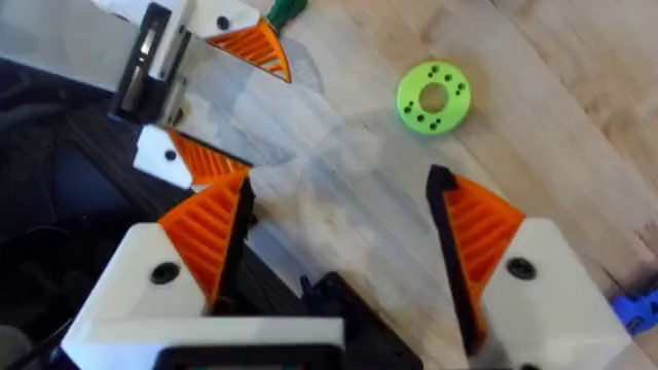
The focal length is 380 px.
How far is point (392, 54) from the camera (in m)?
0.49
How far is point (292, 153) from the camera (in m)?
0.51
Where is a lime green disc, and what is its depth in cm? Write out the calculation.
Location: (435, 72)
Opposite edges: (397, 98), (470, 98)
Size in the image = 470 - 397 = 73 px
Real size ≈ 9.0 cm
Distance from the camera = focal length × real size / size in the image = 380 × 9.0 / 73 = 46.8 cm
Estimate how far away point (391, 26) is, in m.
0.48
